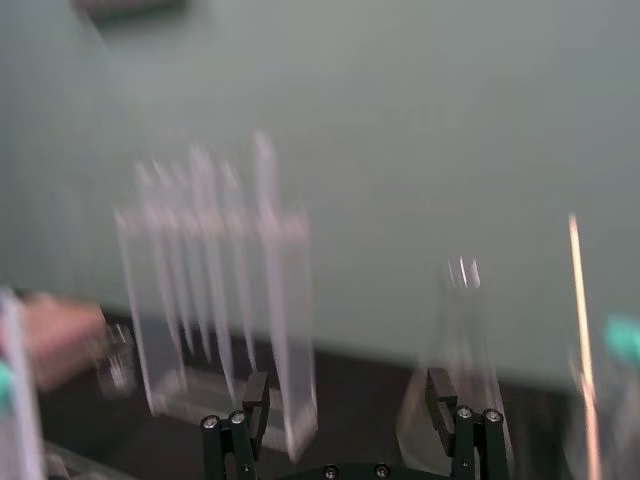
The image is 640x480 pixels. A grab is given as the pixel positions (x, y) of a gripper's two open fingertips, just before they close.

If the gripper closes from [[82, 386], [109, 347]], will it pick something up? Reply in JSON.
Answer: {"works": true}

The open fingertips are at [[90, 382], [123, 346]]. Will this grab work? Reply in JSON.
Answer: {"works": true}

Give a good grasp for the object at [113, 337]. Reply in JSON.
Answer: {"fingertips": [[86, 363], [139, 365]]}

